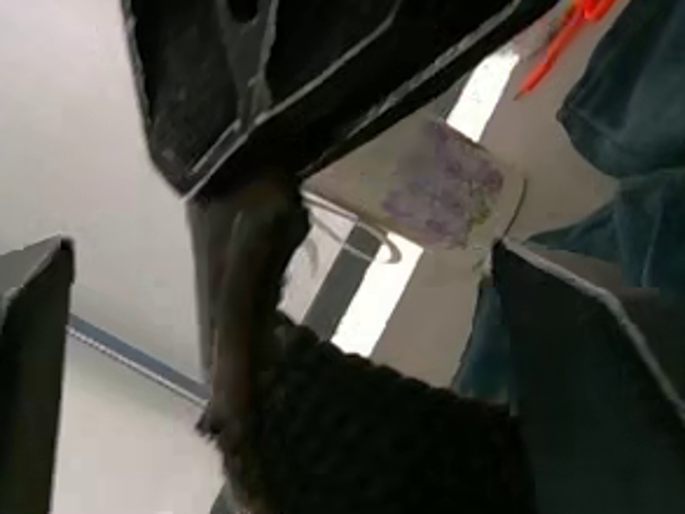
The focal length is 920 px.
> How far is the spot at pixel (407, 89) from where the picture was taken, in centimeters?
Roughly 7.5 centimeters.
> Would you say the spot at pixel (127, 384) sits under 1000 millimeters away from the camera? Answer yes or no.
Yes
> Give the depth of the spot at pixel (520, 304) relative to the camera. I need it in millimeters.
Estimated at 102 millimeters.
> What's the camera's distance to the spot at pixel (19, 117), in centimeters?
Estimated at 76.6 centimeters.
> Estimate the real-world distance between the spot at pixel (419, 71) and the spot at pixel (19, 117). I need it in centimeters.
roughly 75.6 centimeters
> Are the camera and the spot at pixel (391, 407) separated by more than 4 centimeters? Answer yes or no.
Yes
